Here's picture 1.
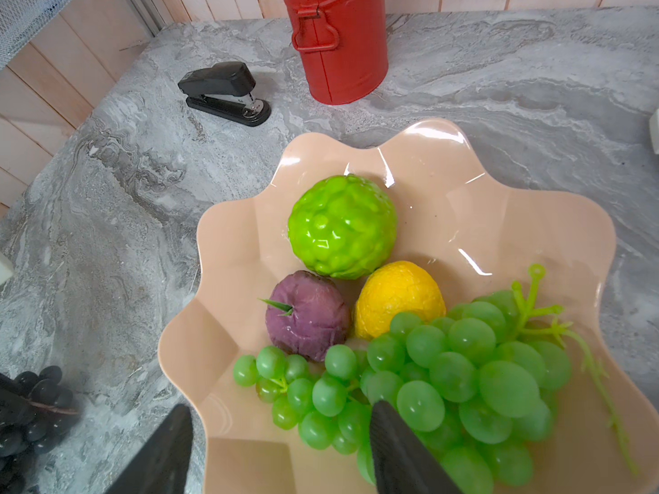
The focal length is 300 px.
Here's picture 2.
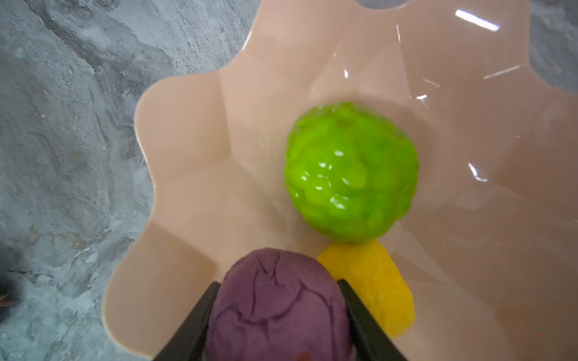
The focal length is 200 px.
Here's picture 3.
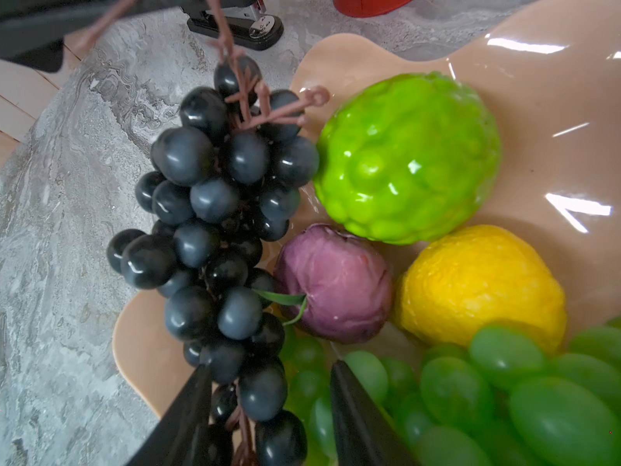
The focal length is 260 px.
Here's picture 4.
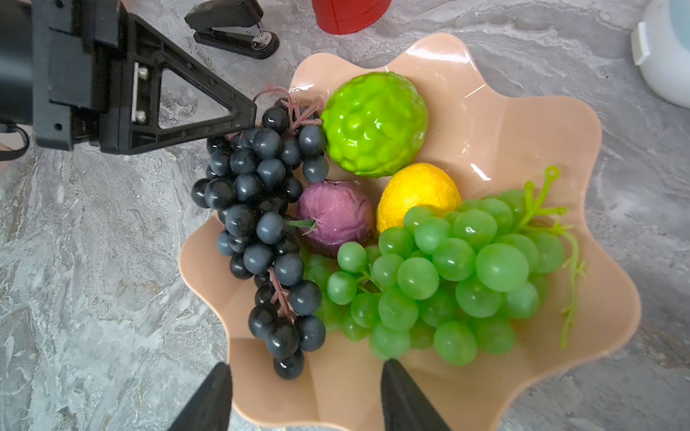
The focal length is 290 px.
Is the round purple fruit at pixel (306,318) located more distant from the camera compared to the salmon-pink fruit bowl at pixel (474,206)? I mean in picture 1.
no

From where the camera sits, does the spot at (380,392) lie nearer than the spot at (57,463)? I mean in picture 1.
yes

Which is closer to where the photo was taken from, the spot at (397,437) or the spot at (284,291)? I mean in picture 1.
the spot at (397,437)

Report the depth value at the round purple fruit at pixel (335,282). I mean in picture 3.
11.1cm

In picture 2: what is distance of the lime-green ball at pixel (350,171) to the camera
8.4cm

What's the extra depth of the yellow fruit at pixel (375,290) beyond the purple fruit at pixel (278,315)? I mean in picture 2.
3.0cm

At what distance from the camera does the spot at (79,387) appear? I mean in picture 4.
23.8cm

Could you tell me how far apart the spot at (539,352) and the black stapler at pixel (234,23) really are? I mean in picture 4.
39.6cm

